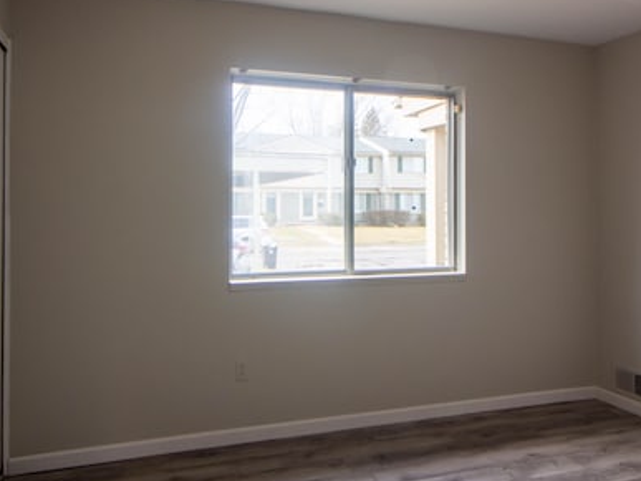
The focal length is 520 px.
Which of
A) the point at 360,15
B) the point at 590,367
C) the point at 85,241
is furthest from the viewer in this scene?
the point at 590,367

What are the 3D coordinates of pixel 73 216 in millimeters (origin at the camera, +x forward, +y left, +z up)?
(2648, 1280, 126)

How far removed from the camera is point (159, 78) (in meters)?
2.78

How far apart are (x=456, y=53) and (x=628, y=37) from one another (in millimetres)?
1174

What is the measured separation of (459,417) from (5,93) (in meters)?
3.20

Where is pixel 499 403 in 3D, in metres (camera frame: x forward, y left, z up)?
(3.56, -1.20, -1.10)

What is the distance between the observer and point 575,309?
377cm

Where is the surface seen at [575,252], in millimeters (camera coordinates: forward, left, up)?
(3763, -1803, -86)

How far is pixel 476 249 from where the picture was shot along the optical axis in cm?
350

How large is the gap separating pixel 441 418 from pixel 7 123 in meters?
3.01

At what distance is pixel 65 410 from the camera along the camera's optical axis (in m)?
2.67

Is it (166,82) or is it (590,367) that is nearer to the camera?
(166,82)

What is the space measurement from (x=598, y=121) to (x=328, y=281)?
231cm

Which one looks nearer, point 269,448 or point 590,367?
point 269,448

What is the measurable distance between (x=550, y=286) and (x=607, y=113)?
4.17 feet

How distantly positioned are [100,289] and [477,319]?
93.0 inches

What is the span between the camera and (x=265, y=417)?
9.95 ft

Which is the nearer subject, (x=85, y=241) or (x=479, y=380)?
(x=85, y=241)

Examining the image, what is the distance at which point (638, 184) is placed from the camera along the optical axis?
3.50 m

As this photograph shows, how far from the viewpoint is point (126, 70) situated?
272 centimetres

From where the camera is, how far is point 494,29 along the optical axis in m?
3.41

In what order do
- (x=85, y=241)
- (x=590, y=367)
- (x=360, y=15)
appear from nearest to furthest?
(x=85, y=241), (x=360, y=15), (x=590, y=367)

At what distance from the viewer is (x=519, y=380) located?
3.63 meters
